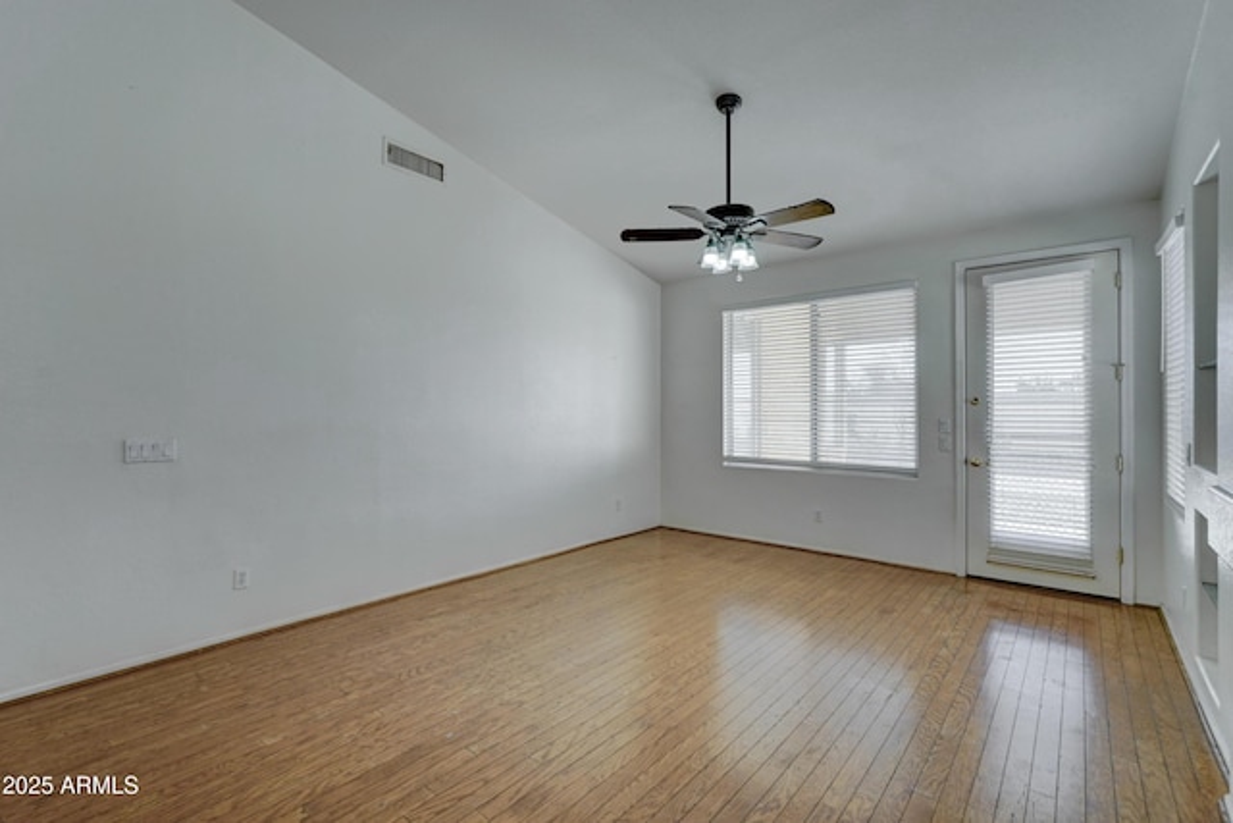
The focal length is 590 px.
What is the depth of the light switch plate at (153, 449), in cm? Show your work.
Edge pixels: (121, 451), (177, 450)
Actual size: about 30.3 cm
Size in the image = sqrt((177 - 121)^2 + (451 - 450)^2) = 56 px
Distance from the camera = focal length * actual size / size in the image = 590 * 30.3 / 56 = 319.2 cm
